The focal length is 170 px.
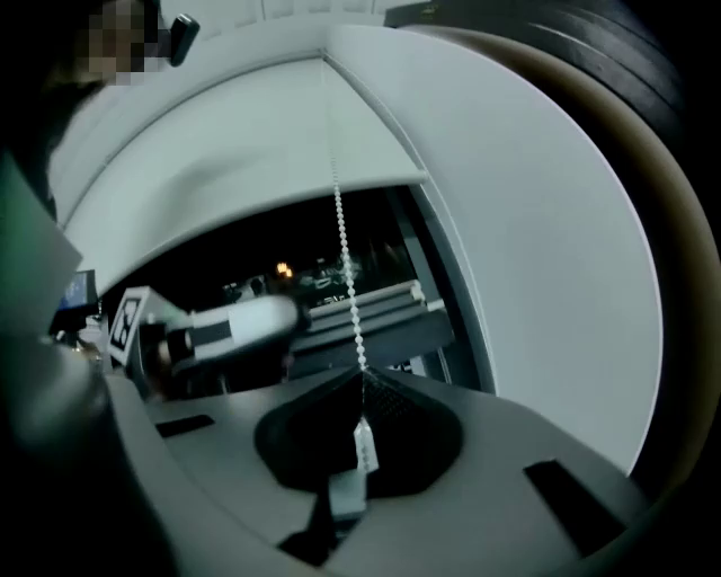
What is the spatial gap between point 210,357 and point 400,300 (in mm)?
261

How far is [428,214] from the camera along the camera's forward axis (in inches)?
11.16

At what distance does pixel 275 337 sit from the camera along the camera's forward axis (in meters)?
0.111

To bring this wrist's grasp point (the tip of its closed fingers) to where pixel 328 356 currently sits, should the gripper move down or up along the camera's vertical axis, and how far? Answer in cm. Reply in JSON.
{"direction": "down", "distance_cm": 6.2}

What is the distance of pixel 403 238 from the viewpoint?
0.299 meters

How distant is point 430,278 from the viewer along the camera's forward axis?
0.935 ft

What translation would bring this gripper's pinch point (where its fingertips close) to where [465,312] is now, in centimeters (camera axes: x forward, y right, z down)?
(14.2, 17.7, -0.9)

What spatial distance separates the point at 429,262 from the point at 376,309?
0.127 meters

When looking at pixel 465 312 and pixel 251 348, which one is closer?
pixel 251 348

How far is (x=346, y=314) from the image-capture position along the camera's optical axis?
27.5cm

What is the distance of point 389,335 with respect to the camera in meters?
0.275

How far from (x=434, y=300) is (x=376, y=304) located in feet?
0.325

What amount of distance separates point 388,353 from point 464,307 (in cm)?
14.7

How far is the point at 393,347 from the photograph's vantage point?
0.272 metres

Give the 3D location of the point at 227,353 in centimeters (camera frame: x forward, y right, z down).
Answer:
(9.6, -9.3, 4.7)

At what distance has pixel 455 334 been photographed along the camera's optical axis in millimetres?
276

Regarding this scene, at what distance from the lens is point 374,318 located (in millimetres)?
273

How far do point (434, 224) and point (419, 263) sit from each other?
0.243 ft

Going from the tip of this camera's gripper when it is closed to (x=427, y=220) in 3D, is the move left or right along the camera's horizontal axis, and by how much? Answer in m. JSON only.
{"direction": "right", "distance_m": 0.126}

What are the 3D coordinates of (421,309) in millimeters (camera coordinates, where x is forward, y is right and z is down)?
(276, 102, 40)

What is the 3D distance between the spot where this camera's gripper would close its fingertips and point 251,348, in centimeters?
7.2

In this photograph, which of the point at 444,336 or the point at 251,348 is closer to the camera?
the point at 251,348

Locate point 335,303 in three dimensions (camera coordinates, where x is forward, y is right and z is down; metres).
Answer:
(0.283, -0.044, 0.030)

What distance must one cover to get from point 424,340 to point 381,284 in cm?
12.4
